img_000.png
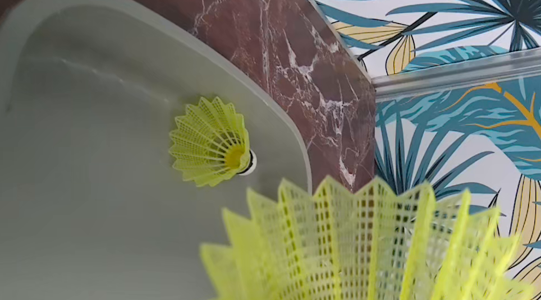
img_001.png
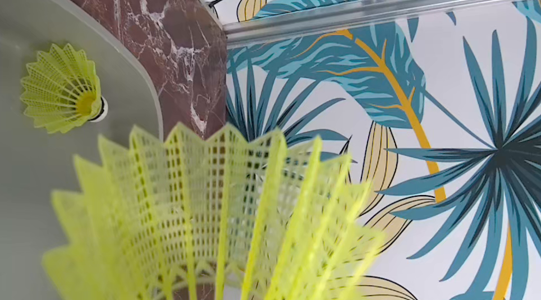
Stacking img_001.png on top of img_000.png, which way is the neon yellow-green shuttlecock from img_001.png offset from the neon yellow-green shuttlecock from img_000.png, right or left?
left
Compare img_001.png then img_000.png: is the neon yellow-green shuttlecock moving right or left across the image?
right
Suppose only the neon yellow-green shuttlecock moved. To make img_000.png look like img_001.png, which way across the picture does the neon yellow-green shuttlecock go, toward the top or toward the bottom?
toward the top
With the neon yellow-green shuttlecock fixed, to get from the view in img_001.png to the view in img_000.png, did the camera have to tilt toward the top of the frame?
yes
